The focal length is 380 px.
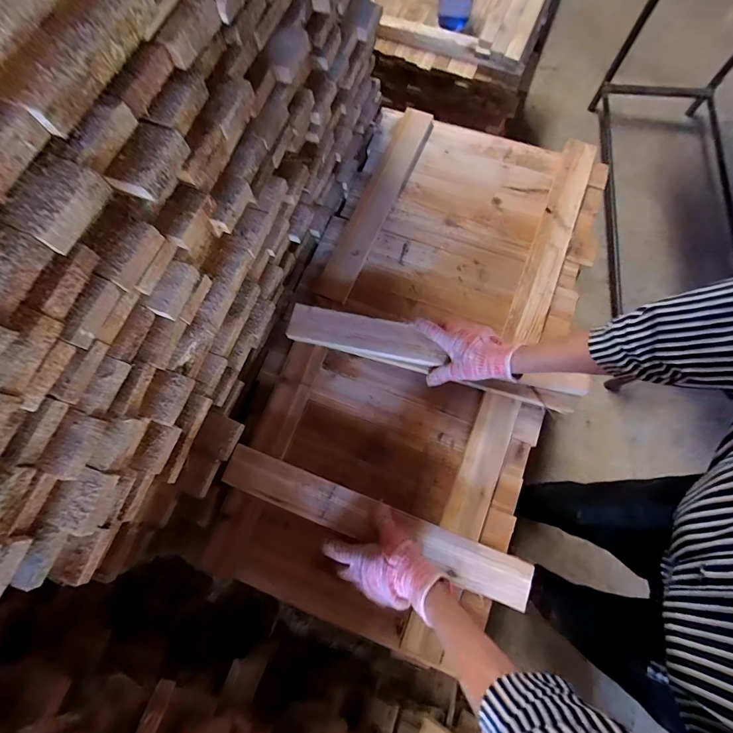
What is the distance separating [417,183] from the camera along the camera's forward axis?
31.28 inches

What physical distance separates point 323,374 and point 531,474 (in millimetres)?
889

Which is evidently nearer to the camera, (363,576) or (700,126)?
(363,576)

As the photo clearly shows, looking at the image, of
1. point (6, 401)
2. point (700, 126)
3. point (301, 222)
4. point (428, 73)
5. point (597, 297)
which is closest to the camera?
point (6, 401)

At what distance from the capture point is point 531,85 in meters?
1.538

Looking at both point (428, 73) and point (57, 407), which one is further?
point (428, 73)

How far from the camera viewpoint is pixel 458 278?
729 mm

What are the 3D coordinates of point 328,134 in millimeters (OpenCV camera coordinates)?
(-65, -397, 642)

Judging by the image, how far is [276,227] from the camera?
600mm

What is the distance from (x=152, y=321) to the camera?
0.416 metres

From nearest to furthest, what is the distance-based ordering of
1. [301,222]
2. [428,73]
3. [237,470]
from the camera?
[237,470]
[301,222]
[428,73]

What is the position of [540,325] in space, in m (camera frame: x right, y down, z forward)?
(0.311, -0.074, 0.672)

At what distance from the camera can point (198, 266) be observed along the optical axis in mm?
484

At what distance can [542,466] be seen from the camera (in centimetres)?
122.8

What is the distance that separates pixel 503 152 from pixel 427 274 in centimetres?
33.3

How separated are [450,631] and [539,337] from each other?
18.52 inches

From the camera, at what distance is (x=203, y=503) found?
0.588 metres

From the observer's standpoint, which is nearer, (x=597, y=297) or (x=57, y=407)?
(x=57, y=407)

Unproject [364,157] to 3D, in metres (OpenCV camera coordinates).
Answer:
(-0.004, -0.449, 0.805)

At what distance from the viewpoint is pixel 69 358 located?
0.326 meters

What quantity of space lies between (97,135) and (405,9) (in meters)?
1.443

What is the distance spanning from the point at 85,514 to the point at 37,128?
34.3cm

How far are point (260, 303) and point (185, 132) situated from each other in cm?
29.3
